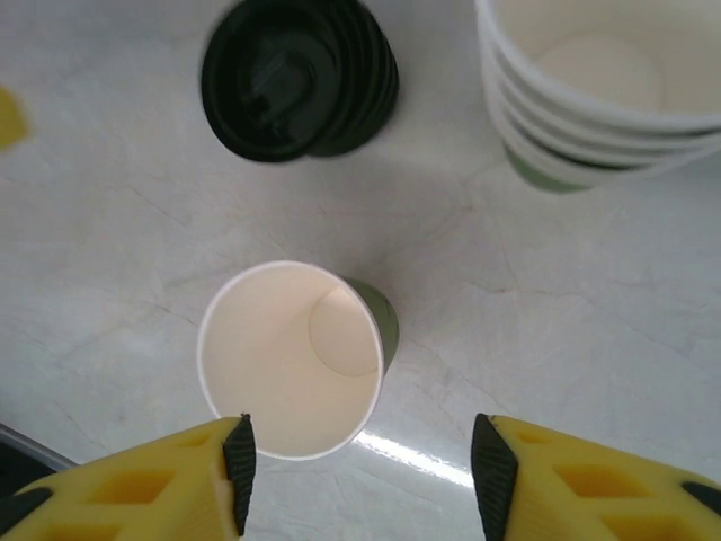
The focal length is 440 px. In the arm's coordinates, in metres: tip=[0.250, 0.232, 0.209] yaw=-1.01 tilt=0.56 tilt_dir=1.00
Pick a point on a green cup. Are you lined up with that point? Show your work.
Green cup: pixel (291, 358)
Where the gripper would land: (440, 340)
Gap right in the image ≈ -0.090 m
Gap up in the image ≈ -0.010 m
Image right, in the arm's axes = (cos(yaw), sin(yaw)) = (cos(-1.01), sin(-1.01)) = (0.532, -0.847)
Image up, in the arm's axes = (-sin(yaw), cos(yaw)) = (0.847, 0.532)
Move = gap right × image right + gap up × image up = -0.090 × (0.532, -0.847) + (-0.010) × (0.847, 0.532) = (-0.056, 0.071) m
New position = tip + move = (0.250, 0.232) + (-0.056, 0.071) = (0.194, 0.303) m
Distance to move = √((-0.056)² + 0.071²) = 0.090 m
Lined up (within 0.02 m)? 0.090 ≥ 0.02, so no
